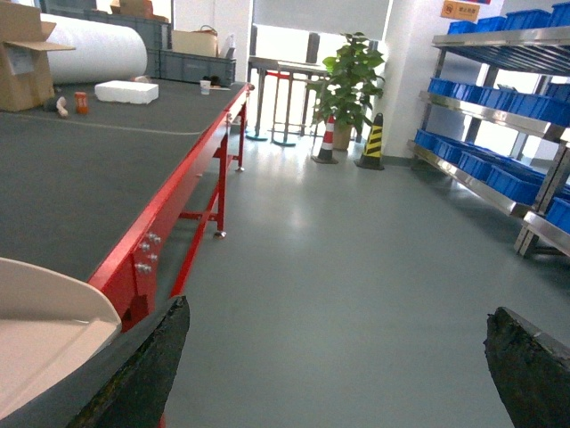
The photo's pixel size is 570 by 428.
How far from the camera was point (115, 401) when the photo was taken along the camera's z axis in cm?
6.8

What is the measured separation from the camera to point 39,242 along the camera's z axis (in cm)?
63.2

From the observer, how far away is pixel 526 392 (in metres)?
0.082

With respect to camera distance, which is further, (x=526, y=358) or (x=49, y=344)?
(x=49, y=344)

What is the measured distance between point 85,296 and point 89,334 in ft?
0.107

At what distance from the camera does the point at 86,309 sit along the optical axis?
0.292m

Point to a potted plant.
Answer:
(352, 80)

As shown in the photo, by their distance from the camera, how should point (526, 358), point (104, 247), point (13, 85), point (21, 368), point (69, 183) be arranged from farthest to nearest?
point (13, 85) > point (69, 183) > point (104, 247) > point (21, 368) > point (526, 358)

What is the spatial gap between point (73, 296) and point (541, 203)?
9.565 ft

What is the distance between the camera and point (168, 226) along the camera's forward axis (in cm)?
86.0

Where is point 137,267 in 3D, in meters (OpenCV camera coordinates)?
(-0.287, 0.084, 0.662)

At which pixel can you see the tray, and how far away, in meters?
(53, 304), 0.291 meters

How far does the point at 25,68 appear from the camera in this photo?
136.8 centimetres

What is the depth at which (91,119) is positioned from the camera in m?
1.416

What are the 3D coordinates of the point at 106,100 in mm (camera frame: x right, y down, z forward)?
(-930, -612, 1777)

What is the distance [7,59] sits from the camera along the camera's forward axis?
1277 mm

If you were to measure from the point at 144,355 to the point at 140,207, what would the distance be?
79.0 centimetres

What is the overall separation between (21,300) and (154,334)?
28.1 centimetres

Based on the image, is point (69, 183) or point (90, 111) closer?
point (69, 183)
